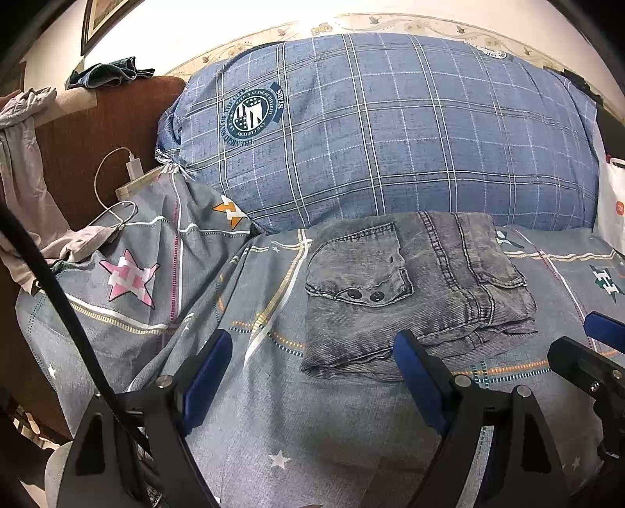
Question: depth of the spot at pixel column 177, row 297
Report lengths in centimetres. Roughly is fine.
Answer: 31

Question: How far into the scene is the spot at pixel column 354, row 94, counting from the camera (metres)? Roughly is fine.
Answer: 0.39

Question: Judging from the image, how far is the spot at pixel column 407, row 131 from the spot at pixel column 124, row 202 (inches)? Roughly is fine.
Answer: 24

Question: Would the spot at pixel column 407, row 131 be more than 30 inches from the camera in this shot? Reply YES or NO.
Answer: NO.

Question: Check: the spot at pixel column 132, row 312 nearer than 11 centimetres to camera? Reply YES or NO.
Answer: NO.

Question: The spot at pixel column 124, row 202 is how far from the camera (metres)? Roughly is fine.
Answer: 0.40

